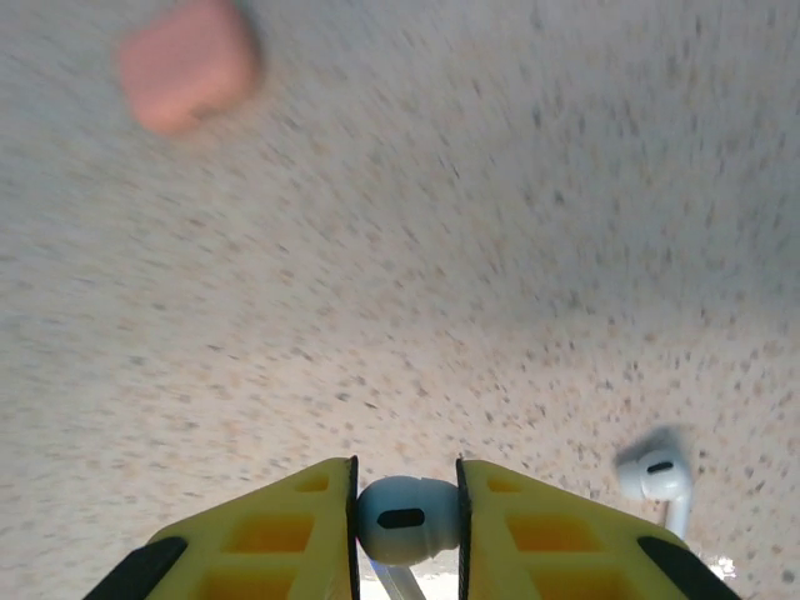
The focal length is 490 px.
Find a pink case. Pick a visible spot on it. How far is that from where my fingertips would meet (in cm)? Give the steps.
Where the fingertips would meet: pixel (409, 486), depth ≈ 9.3 cm
Pink case: pixel (190, 65), depth ≈ 19.2 cm
Ahead = object depth - fingertip depth = 19.2 - 9.3 = 9.9 cm
Right of the fingertips ≈ -8.5 cm
Down from the fingertips ≈ -13.0 cm
Total distance = √(ahead² + right² + down²) = √(9.9² + (-8.5)² + (-13.0)²) = 18.4 cm
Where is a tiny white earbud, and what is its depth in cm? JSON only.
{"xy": [406, 513], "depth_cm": 8.2}
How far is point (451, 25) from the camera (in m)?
0.189
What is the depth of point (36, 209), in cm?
23.3
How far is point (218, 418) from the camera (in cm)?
20.5
